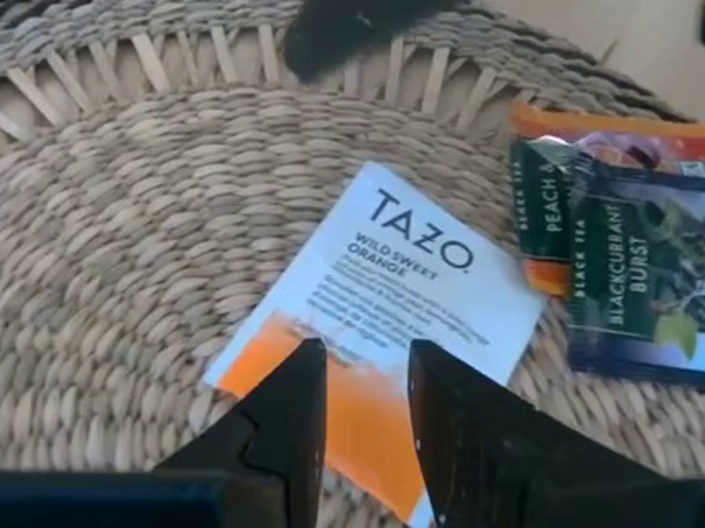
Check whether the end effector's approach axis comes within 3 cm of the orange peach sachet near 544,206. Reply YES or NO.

NO

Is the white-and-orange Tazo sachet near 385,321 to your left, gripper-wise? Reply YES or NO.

NO

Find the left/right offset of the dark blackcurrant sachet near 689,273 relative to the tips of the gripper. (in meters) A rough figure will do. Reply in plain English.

The left-right offset of the dark blackcurrant sachet near 689,273 with respect to the end effector is 0.10 m to the right.

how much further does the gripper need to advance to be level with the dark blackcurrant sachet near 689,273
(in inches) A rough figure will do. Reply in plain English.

For the fingertips to be even with the dark blackcurrant sachet near 689,273, the arm must advance 2 in.

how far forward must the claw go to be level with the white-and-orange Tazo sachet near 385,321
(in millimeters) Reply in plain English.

Along where the gripper points, the separation between its tips and the white-and-orange Tazo sachet near 385,321 is 36 mm.

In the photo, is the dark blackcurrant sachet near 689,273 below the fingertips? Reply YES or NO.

NO.

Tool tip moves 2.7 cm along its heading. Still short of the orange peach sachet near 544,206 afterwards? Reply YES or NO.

YES

